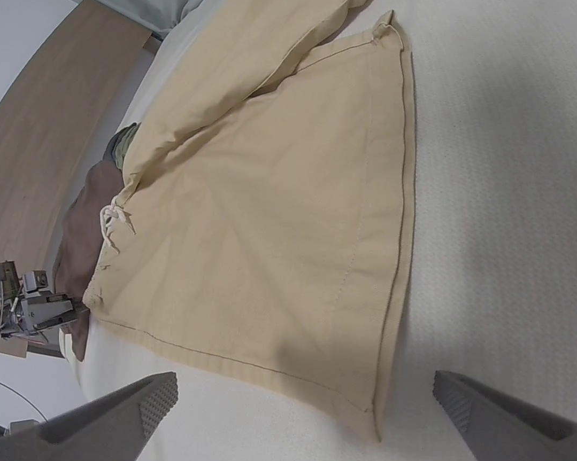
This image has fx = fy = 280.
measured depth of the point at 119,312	29.6 cm
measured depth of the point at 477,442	5.6 cm
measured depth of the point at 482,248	9.2 cm
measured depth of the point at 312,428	11.5 cm
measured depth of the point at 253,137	22.5 cm
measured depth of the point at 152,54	117.6 cm
